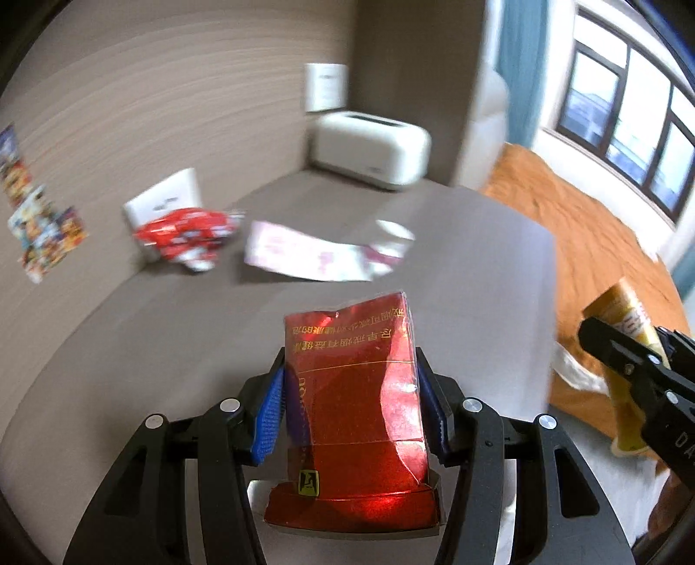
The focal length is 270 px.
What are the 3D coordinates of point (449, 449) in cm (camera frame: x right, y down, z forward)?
(2.9, 4.5, 6.4)

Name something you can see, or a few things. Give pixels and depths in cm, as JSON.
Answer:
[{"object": "red foil packet", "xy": [354, 404], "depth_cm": 8.0}]

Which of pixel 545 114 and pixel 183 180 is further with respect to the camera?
pixel 545 114

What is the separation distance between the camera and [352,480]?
6.5 cm

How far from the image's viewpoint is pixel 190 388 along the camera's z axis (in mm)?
176

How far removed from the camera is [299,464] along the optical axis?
2.82 inches

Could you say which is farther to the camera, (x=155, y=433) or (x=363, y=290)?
(x=363, y=290)

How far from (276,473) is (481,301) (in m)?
0.242

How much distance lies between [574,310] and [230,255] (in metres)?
0.919

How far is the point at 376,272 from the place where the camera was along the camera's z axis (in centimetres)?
26.2

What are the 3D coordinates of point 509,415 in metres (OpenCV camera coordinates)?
(0.134, 0.102, 0.175)

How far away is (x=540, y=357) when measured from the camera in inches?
8.28

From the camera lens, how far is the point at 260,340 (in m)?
0.211

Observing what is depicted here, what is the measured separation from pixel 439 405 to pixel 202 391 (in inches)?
7.00

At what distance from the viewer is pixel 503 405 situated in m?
0.181

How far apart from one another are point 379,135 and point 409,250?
0.178 metres

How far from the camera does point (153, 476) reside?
41 millimetres

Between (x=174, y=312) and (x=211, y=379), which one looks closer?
(x=211, y=379)
